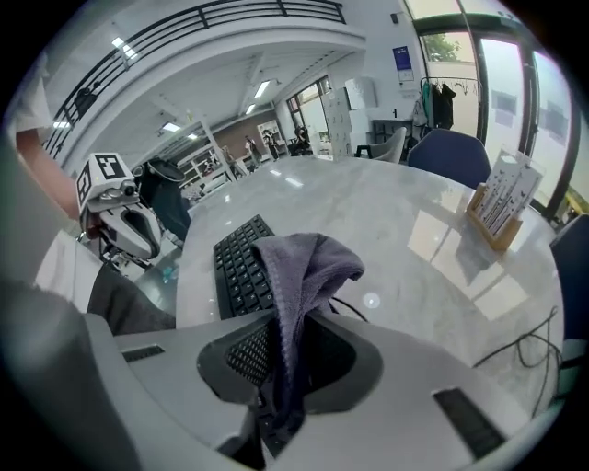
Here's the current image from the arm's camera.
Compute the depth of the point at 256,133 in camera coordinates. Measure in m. approximately 4.462 m
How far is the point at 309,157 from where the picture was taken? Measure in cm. approximately 64.2 cm
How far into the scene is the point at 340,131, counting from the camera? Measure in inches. approximately 112.9 in
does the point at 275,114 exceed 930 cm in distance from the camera nope
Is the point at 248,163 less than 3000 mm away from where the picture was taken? nope
